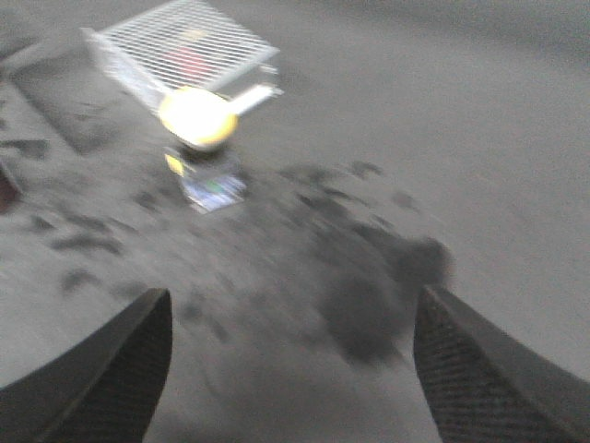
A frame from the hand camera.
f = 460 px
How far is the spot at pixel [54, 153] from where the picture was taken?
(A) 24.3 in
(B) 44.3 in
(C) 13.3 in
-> (C) 13.3 in
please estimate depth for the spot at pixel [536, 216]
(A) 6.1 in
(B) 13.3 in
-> (B) 13.3 in
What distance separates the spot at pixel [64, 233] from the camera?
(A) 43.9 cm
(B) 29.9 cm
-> (B) 29.9 cm
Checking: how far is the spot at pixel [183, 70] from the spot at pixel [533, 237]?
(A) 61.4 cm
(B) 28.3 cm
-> (B) 28.3 cm
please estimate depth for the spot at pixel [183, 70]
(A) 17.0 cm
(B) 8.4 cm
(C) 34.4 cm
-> (C) 34.4 cm
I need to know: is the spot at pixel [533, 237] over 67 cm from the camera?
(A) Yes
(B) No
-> (B) No
